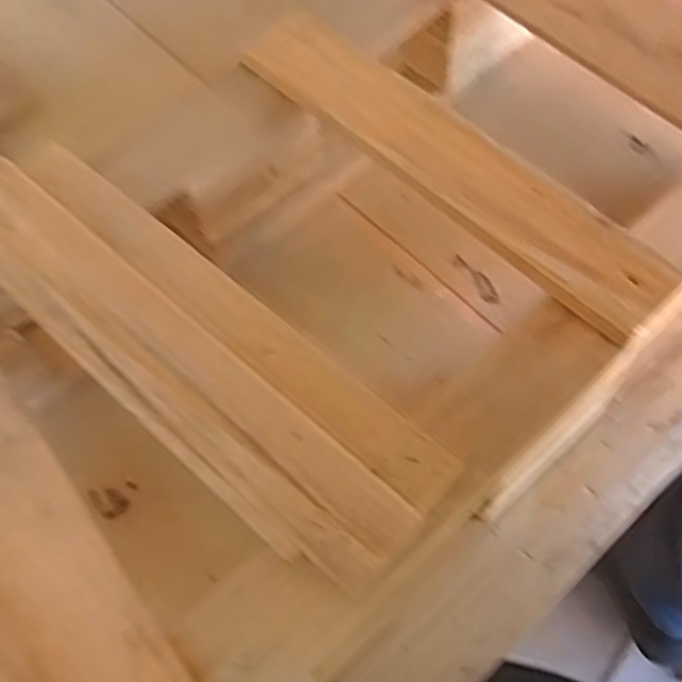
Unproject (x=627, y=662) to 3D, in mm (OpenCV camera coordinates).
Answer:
(405, 454, 999)

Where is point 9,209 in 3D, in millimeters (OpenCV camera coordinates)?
(-203, -78, 480)

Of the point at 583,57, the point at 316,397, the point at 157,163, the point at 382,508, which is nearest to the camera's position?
the point at 382,508

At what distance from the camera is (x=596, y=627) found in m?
1.014

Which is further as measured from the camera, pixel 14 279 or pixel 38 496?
pixel 14 279

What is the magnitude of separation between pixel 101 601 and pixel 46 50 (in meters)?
0.600

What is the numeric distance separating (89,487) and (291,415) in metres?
0.224

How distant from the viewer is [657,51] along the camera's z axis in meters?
0.524

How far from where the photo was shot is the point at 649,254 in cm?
45.3

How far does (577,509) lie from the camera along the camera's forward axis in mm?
487

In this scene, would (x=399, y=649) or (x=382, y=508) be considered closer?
(x=382, y=508)

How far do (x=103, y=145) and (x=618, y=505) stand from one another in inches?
20.68

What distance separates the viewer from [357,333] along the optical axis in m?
0.595

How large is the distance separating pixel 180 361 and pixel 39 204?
144mm

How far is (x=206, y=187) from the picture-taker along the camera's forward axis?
1.843 feet

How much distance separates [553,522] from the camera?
0.483m

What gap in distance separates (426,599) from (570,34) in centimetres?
40.6

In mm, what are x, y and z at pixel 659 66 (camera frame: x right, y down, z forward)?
(216, -184, 521)

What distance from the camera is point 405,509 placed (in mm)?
366

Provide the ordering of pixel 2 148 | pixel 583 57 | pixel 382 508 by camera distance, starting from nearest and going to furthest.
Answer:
pixel 382 508
pixel 583 57
pixel 2 148

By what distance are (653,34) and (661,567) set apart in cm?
62.2

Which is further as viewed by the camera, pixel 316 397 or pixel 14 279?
pixel 14 279

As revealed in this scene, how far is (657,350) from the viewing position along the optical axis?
0.552 metres
